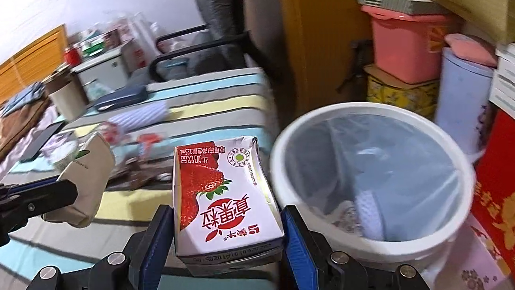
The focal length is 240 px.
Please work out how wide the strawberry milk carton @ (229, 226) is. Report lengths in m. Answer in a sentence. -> The strawberry milk carton @ (229, 226) has a width of 0.048 metres.
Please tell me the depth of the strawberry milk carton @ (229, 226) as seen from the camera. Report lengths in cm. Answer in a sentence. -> Along the camera's viewing axis, the strawberry milk carton @ (229, 226) is 10.5 centimetres out.
